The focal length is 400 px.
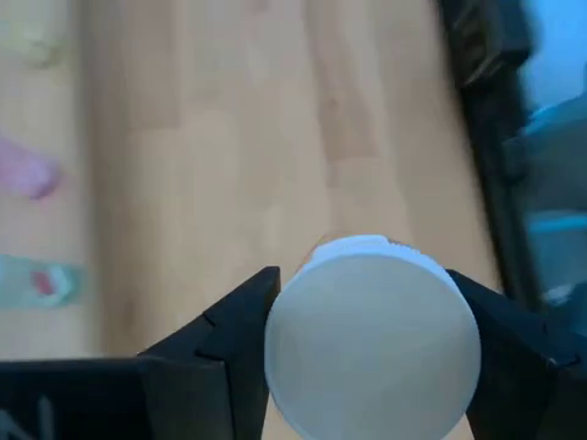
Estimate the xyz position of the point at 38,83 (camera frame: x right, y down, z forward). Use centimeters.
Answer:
(-15.0, -8.1, 24.6)

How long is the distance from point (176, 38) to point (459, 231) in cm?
24.4

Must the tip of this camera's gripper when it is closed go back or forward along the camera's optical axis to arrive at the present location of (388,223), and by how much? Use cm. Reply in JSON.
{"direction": "forward", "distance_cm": 14.7}

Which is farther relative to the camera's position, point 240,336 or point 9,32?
point 9,32

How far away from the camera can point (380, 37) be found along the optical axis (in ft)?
0.935

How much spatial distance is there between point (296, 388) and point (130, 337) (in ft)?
0.676

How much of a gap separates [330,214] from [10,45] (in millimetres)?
221

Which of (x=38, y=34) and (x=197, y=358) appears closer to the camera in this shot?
(x=197, y=358)

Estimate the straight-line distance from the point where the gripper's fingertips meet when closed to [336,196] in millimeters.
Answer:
158

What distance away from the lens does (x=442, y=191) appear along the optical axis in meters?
0.257

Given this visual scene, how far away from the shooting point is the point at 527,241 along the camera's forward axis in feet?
0.799

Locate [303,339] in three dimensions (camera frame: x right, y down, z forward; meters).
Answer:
(0.002, 0.024, 0.080)

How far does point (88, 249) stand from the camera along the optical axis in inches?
8.97

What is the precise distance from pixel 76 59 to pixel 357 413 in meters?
0.268

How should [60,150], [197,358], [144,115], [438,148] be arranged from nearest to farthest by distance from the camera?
[197,358]
[60,150]
[438,148]
[144,115]

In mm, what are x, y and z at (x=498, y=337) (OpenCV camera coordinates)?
(40, 23, 74)

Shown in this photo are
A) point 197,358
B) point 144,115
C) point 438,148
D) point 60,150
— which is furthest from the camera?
point 144,115

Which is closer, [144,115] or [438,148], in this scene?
[438,148]

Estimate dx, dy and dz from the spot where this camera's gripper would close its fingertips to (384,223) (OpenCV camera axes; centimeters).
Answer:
(4.1, -1.8, 14.8)

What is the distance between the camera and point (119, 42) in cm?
30.1

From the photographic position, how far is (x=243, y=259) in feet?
0.848

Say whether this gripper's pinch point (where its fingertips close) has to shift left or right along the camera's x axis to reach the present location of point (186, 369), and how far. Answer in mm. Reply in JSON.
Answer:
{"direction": "left", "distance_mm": 33}

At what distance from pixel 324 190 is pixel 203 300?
0.105m

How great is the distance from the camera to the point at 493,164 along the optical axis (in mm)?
256

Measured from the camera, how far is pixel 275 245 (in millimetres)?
259

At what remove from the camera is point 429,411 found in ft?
0.256

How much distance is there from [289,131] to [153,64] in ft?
0.370
